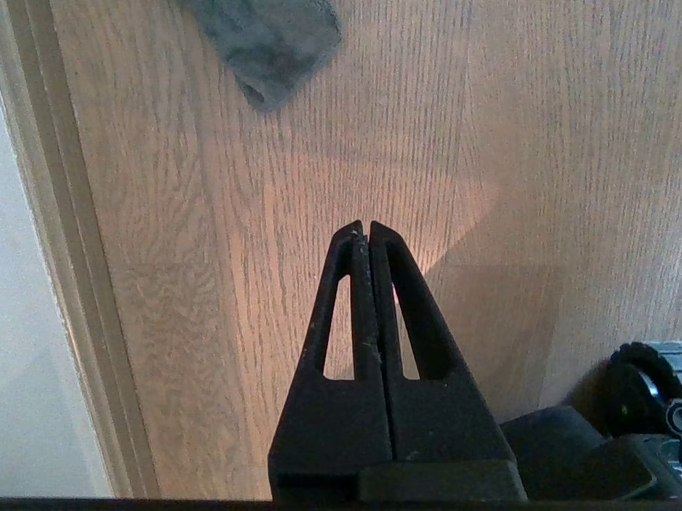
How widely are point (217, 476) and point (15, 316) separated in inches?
14.65

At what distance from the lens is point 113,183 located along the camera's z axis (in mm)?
482

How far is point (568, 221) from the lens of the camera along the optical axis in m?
0.490

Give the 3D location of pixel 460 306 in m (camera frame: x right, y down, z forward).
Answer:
(0.136, 0.059, 0.529)

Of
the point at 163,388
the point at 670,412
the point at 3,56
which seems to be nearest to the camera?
the point at 3,56

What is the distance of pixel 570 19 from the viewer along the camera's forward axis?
0.417m

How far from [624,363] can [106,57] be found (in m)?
0.615

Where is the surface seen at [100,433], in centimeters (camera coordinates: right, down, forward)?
(-27.6, 20.5, 51.6)

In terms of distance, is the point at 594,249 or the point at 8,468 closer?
the point at 8,468

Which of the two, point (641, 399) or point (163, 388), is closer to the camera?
point (641, 399)

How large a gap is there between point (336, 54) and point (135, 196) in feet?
0.834

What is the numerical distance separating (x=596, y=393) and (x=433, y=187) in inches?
13.23

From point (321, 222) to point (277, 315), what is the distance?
0.127 meters

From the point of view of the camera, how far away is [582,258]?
506mm

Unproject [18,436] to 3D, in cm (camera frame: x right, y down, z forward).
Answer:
(-28.6, 16.1, 39.7)

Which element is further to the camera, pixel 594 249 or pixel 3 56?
pixel 594 249

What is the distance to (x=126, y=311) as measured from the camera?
1.785 ft

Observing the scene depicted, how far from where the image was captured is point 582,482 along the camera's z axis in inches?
14.98

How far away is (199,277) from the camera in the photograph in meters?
0.525

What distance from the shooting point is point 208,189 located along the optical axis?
0.484 metres

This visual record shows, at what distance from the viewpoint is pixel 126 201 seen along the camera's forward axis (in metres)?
0.489

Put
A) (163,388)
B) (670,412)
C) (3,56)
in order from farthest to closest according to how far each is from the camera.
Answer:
1. (163,388)
2. (670,412)
3. (3,56)
